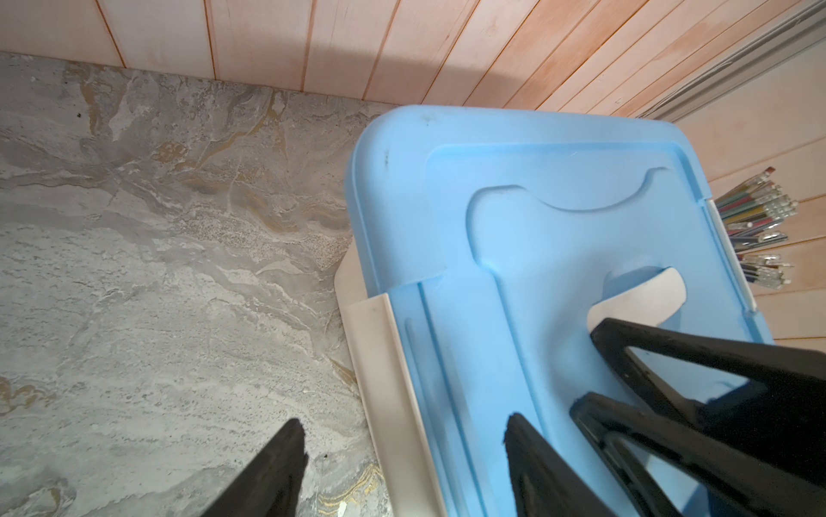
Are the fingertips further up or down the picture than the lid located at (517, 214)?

Down

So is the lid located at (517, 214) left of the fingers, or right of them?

Right

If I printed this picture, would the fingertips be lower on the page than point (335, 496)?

No

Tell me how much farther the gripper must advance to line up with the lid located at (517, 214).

7.7 centimeters

